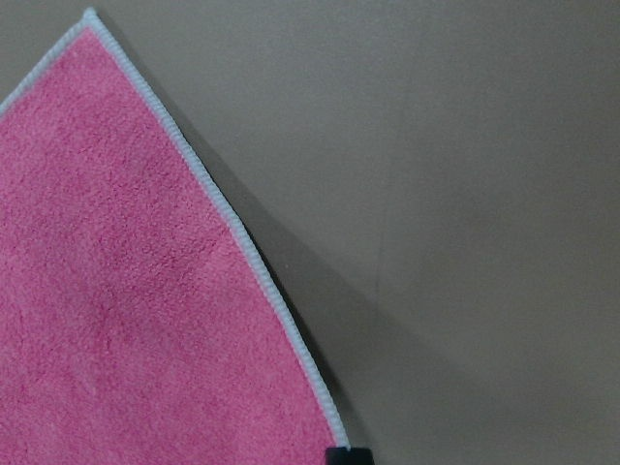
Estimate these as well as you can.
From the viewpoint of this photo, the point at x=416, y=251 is 183 mm away.
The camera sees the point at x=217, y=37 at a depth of 198 mm.
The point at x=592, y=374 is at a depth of 170 mm.
